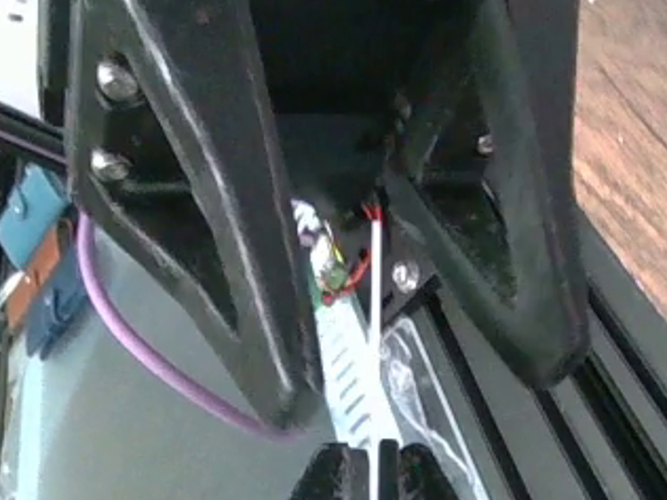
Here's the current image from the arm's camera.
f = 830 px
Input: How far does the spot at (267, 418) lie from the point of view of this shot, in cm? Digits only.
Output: 11.9
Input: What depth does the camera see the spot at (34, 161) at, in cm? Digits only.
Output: 73.6
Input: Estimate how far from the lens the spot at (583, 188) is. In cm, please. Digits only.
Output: 36.3
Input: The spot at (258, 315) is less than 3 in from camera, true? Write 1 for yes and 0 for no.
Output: 0
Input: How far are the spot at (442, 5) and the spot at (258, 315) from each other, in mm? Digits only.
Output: 81
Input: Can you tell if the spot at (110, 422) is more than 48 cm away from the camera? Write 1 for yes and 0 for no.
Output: 1
